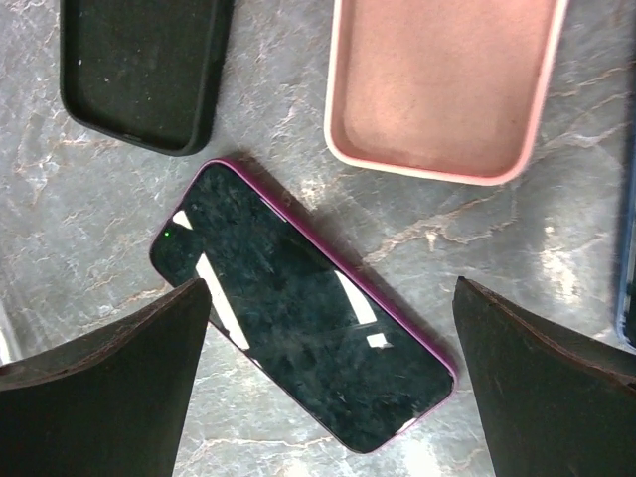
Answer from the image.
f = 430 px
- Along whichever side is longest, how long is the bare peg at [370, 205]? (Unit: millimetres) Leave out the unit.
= Bare peg not found
- I'm curious how long the phone at [299, 343] is. (Unit: millimetres) Leave out the unit.
= 145
